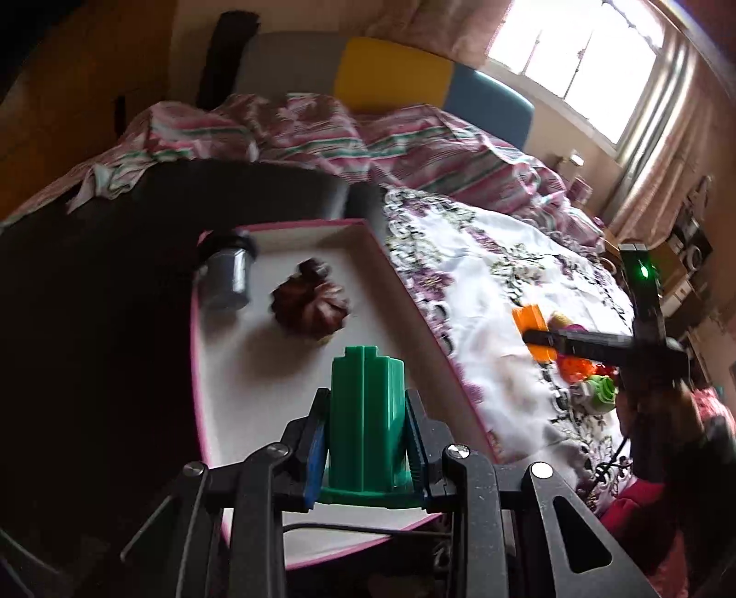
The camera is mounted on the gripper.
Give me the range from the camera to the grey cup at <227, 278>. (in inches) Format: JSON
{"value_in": 8.4}
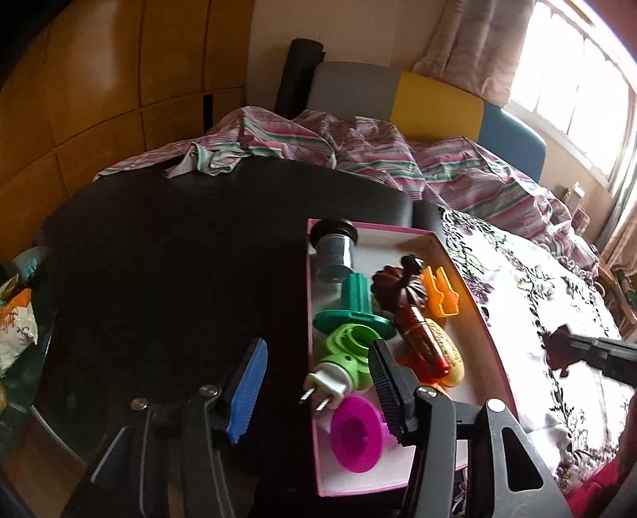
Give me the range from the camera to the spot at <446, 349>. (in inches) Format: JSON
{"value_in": 7.7}
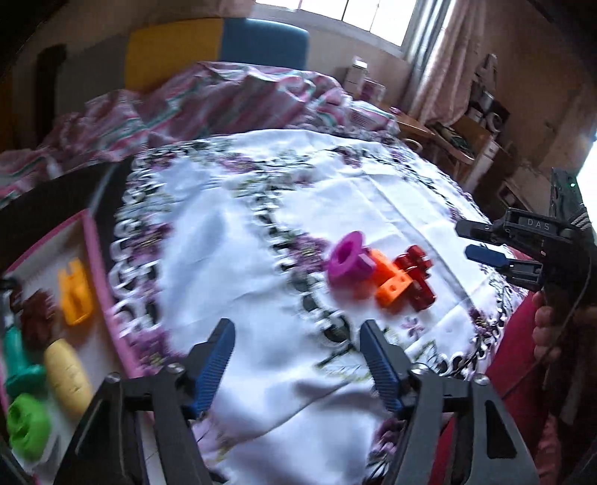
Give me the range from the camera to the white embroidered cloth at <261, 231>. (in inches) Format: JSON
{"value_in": 10.7}
